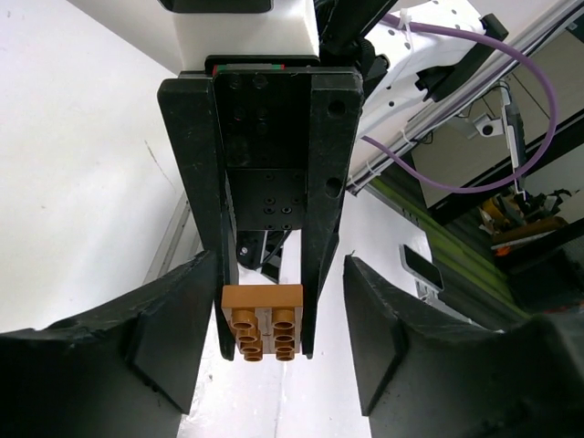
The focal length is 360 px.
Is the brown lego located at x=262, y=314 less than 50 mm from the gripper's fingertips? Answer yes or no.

yes

